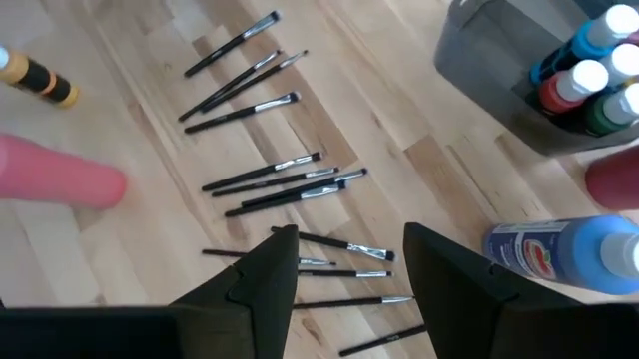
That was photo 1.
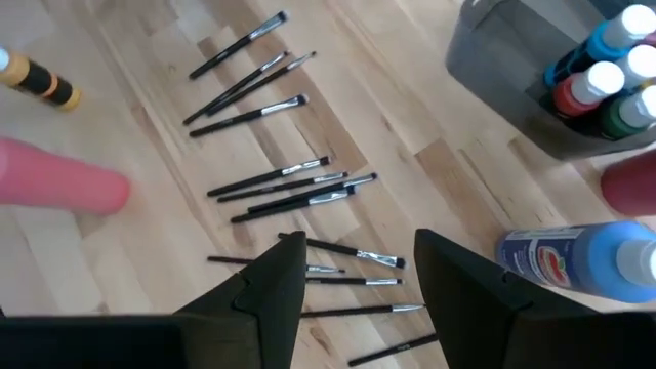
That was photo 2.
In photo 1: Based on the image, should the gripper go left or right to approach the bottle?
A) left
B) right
A
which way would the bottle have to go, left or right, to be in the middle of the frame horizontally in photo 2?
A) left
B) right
B
